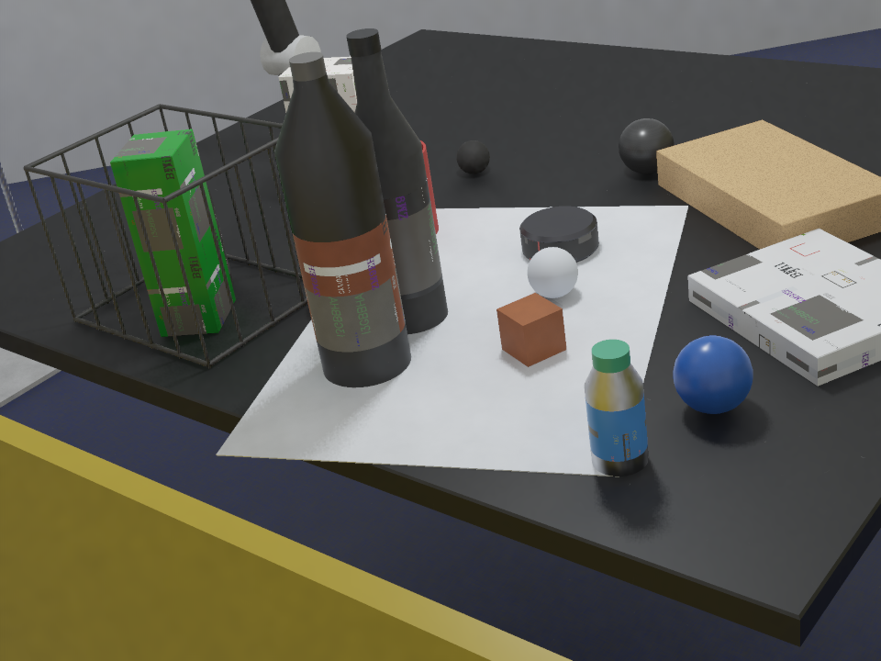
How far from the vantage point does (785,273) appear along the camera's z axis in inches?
47.74

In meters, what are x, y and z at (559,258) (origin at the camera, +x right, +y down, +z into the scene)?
(0.120, -0.073, 1.266)

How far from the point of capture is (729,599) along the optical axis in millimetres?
892

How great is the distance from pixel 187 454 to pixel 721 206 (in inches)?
50.75

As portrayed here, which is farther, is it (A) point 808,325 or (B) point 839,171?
(B) point 839,171

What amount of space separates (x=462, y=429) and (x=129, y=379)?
0.381m

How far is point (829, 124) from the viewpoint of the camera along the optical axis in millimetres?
1588

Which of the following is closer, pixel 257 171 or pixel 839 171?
pixel 839 171

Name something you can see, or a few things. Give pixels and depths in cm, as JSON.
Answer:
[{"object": "bottle", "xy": [400, 186], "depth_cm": 119.6}]

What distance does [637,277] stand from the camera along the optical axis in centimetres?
130.8

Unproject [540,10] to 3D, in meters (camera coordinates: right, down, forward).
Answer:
(0.292, -0.939, 3.684)

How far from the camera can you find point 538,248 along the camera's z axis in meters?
1.350

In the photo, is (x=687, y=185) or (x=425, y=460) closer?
(x=425, y=460)

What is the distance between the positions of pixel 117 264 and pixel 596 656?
0.840 meters

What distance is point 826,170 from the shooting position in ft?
4.480

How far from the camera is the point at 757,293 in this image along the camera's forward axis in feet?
3.893

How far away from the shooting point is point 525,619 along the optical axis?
5.998 feet

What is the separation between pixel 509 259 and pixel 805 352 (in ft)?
1.289
